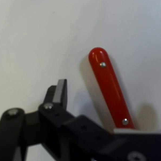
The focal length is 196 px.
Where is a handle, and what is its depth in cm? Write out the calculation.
Pixel: (109, 86)
Edge pixels: (94, 48), (126, 128)
Size in the image = sqrt((126 - 94)^2 + (128 - 48)^2) = 86 px
Physical size ≈ 7.3 cm
Depth = focal length * physical size / size in the image = 196 * 7.3 / 86 = 16.6 cm
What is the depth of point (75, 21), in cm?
18.2
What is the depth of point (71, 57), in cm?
17.9
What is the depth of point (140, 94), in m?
0.17
